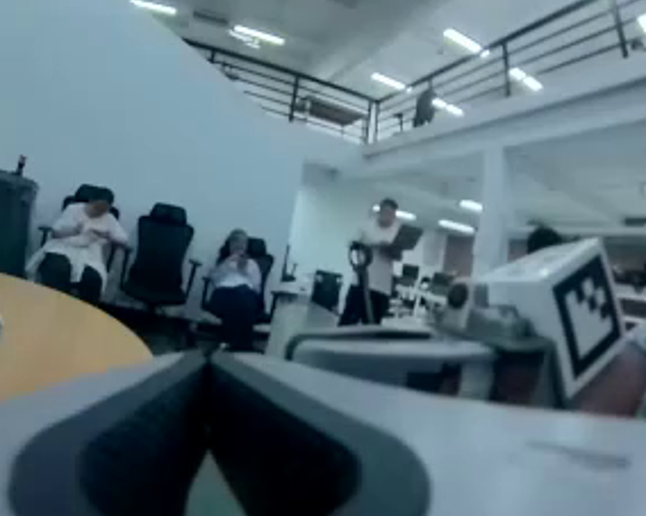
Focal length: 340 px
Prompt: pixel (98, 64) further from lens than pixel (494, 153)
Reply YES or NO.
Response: NO

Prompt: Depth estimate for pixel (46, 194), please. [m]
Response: ~2.02m

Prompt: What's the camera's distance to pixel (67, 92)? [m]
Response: ~1.98m

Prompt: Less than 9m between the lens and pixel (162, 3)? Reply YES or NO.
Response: YES

